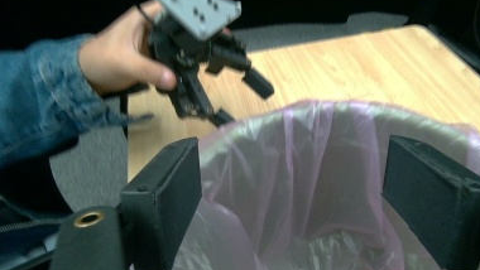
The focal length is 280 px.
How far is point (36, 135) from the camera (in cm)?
28.0
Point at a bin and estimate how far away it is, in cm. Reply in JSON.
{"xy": [313, 140], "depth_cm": 17.5}
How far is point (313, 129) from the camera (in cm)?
17.1
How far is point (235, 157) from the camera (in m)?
0.166
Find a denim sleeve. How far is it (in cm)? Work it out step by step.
Position in the image: (52, 107)
Edge pixels: (30, 47), (64, 142)
Size in pixels = √((64 − 30)² + (142 − 47)²) = 101 px
Actual size ≈ 10.1 cm
Depth = focal length × actual size / size in pixels = 280 × 10.1 / 101 = 28.0 cm
